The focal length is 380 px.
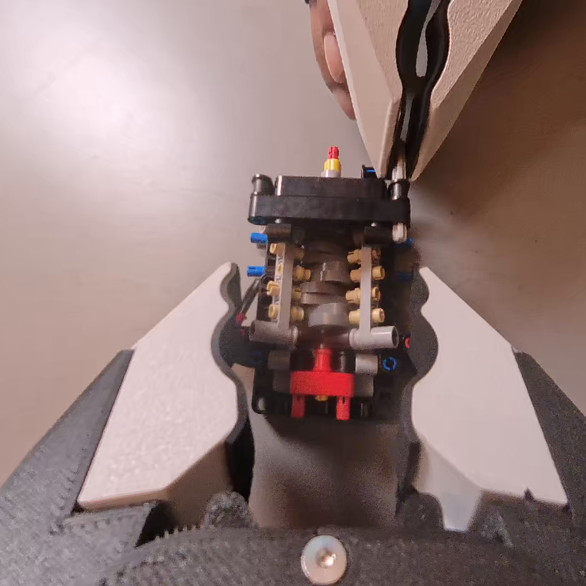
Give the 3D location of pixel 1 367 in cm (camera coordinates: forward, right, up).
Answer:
(17.7, -12.5, -3.3)

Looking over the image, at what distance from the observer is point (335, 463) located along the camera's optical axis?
0.150 metres

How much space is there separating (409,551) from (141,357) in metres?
0.070

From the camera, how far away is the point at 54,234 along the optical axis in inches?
7.55

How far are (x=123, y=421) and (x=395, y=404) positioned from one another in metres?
0.110

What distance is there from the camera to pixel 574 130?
17.5cm

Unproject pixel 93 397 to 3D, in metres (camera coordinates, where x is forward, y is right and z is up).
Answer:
(0.082, -0.041, -0.022)

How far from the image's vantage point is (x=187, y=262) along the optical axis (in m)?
0.181

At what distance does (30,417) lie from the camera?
6.68 inches

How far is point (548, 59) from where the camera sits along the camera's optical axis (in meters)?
0.186

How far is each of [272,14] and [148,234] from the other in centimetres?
13.9

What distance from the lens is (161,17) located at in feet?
0.718

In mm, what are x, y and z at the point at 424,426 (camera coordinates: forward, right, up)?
(70, 26, -26)

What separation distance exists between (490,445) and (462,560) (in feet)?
0.080

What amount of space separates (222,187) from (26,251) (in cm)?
9.6

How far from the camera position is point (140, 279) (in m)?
0.181

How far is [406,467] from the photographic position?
0.073 meters
